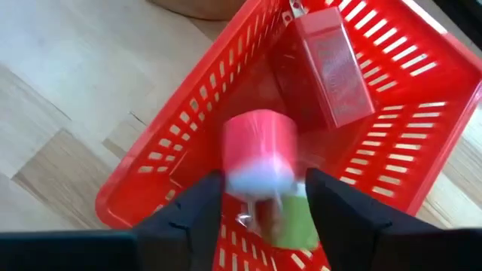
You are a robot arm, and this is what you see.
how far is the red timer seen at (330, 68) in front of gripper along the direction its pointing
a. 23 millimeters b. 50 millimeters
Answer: a
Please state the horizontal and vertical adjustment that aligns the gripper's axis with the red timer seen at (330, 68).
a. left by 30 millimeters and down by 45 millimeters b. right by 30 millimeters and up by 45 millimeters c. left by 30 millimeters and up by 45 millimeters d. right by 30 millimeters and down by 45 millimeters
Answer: b
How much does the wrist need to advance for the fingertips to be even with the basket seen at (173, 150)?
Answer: 17 millimeters
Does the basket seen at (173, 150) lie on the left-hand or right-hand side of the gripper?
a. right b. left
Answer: b
